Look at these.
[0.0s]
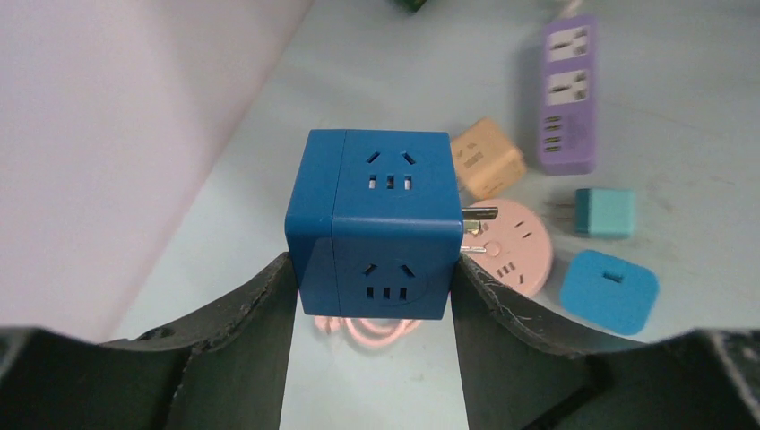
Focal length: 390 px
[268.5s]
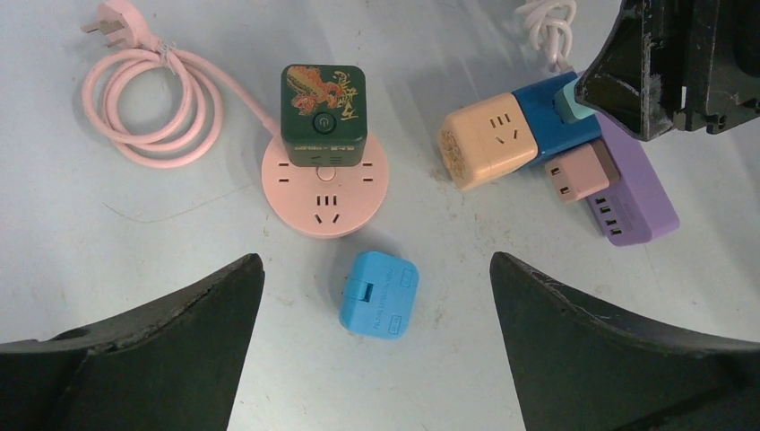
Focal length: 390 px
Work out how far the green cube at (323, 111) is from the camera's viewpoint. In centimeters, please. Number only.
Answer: 25.1
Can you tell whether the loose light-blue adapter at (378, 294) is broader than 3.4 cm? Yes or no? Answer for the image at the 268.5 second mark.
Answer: yes
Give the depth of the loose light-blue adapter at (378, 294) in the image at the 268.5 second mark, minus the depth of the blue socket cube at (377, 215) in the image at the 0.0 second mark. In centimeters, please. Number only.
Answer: 17.5
